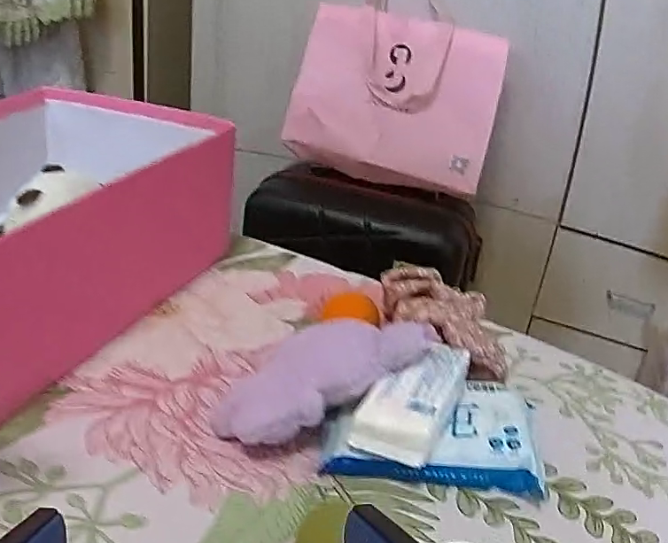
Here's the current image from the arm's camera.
**Question:** Give me the range from the camera to pixel (99, 289).
a) 37.8 centimeters b) 18.9 centimeters
**Answer:** a)

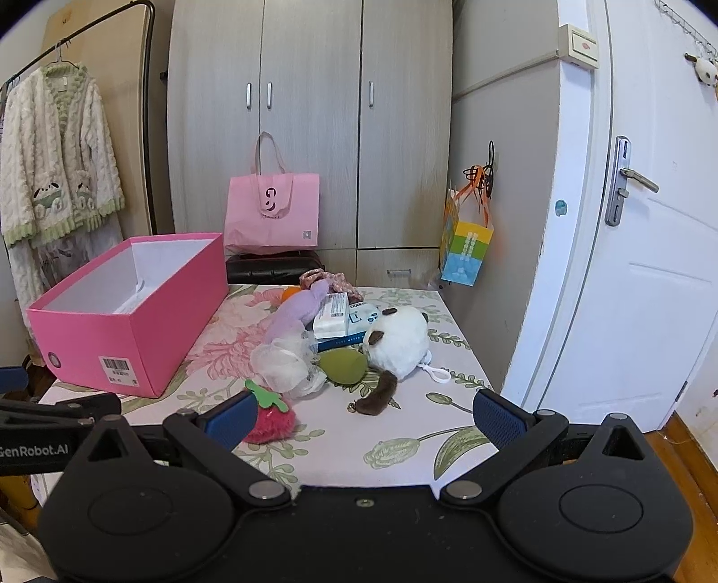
**Question:** Give me the range from the camera to pixel (177, 231).
a) 408.9 centimeters b) 789.5 centimeters c) 109.7 centimeters d) 211.8 centimeters
**Answer:** c)

